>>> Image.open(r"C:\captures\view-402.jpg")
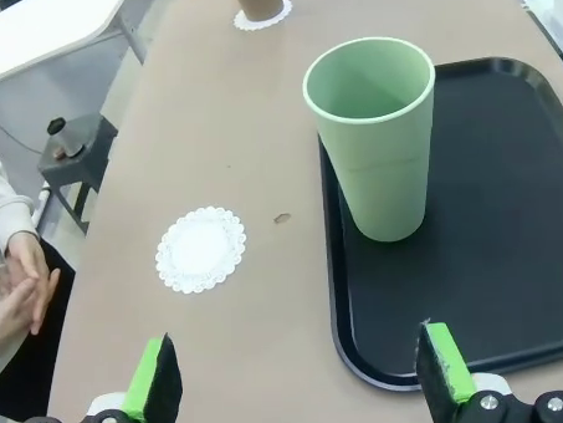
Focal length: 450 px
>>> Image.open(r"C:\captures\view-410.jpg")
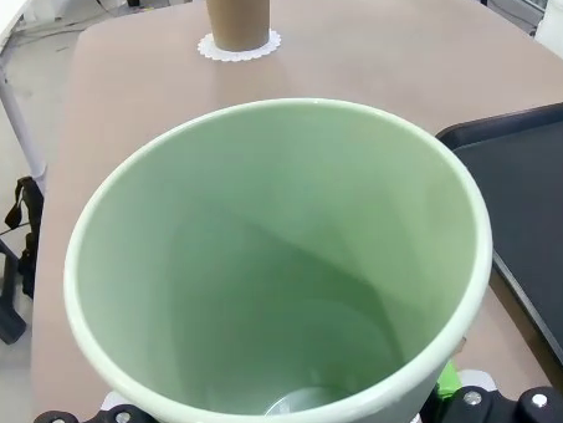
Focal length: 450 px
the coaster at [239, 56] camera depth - 0.471 m
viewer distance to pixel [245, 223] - 0.137 m
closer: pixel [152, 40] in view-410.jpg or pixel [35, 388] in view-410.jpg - pixel [35, 388] in view-410.jpg
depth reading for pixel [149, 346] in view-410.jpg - 0.110 m
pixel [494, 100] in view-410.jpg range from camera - 0.402 m
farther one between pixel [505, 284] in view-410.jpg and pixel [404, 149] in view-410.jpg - pixel [505, 284] in view-410.jpg
